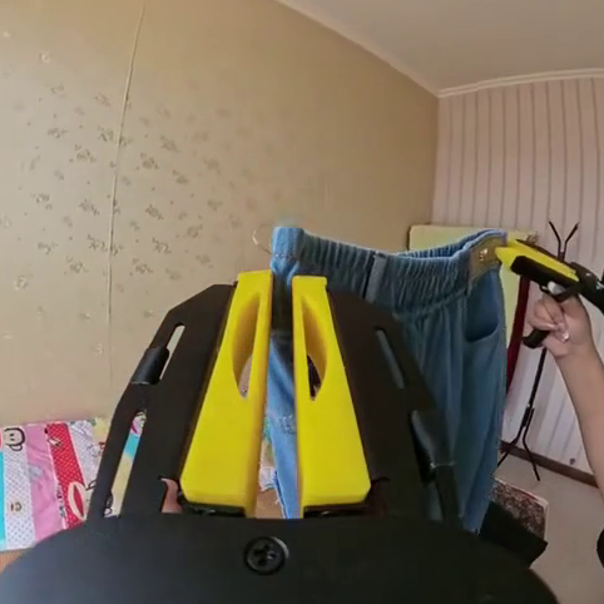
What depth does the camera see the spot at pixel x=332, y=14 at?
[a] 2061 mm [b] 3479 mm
[a]
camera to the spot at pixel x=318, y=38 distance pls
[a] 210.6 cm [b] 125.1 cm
[a]
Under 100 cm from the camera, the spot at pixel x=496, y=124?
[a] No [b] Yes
[a]
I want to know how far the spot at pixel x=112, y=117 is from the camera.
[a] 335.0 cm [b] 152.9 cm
[b]
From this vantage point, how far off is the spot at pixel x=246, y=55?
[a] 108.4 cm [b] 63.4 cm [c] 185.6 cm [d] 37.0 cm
[c]
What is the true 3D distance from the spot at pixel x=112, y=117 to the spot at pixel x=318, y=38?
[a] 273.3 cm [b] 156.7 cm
[b]
